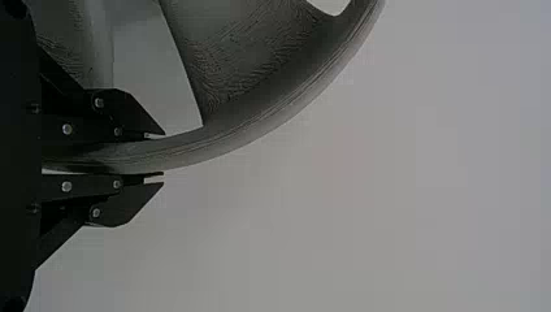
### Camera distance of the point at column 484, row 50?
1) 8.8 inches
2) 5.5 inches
1) 8.8 inches

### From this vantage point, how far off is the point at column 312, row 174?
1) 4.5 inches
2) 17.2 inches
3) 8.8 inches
3) 8.8 inches

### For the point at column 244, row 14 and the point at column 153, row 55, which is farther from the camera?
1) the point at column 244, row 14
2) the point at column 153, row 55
2) the point at column 153, row 55

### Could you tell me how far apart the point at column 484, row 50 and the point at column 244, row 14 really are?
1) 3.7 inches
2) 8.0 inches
2) 8.0 inches

